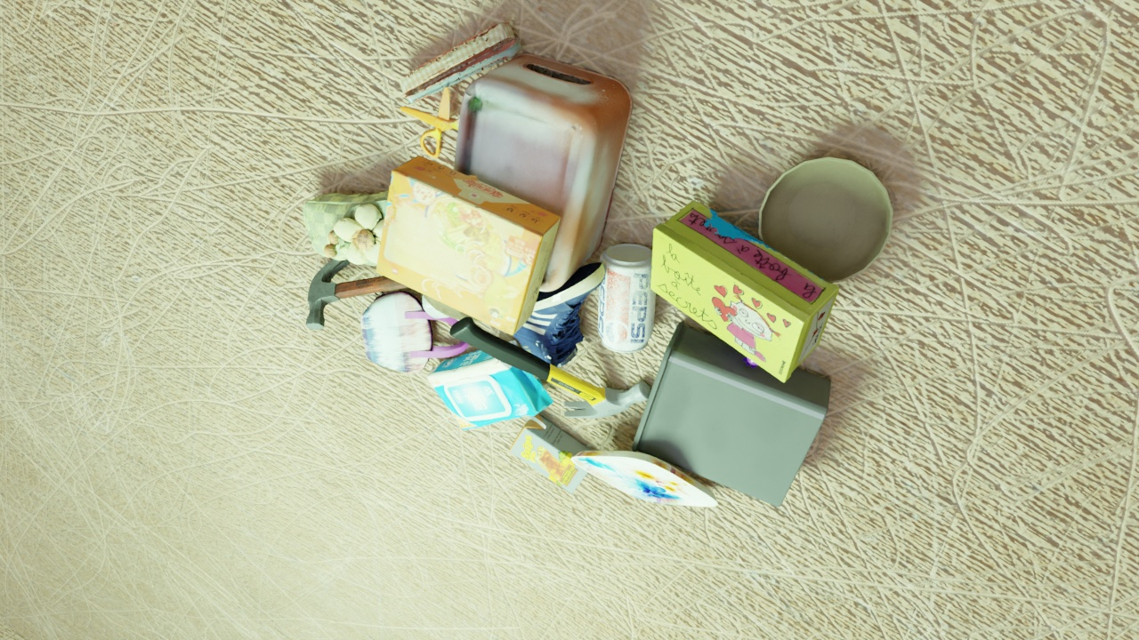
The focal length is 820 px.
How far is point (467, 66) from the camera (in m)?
1.044
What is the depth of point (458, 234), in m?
0.941
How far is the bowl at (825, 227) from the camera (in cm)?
98.4
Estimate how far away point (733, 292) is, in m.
0.960
